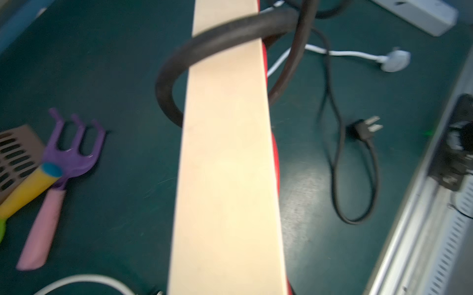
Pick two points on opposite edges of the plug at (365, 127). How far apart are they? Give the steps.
Physical span ≈ 3.5 cm
Opposite edges: (361, 119), (371, 137)
Apparent span = √((371 - 361)² + (137 - 119)²) = 21 px
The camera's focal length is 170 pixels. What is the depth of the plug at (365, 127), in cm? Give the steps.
Depth = focal length · physical span / apparent span = 170 · 3.5 / 21 = 28.3 cm
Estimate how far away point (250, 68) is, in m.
0.063
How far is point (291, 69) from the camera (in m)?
0.085
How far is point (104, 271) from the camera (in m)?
0.244
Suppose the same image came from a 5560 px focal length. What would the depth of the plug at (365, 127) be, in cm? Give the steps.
Depth = focal length · physical span / apparent span = 5560 · 3.5 / 21 = 926.7 cm
